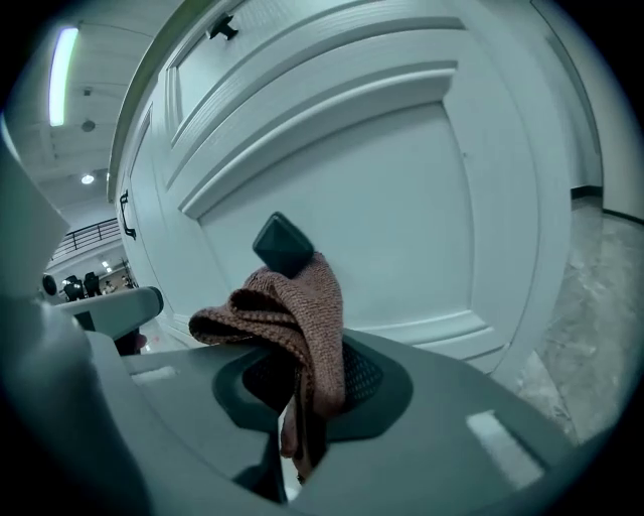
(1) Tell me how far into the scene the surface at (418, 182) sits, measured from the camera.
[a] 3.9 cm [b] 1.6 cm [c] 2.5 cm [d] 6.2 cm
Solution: d
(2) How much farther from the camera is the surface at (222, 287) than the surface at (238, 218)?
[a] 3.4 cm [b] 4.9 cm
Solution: a
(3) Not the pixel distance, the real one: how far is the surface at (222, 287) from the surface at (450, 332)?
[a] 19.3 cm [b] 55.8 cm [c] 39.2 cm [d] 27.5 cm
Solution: a
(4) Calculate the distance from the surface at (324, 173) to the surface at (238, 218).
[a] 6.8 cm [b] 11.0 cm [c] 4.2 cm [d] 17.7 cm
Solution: a
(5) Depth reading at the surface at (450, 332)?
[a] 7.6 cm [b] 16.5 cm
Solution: a
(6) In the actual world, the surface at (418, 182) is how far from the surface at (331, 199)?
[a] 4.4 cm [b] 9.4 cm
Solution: a
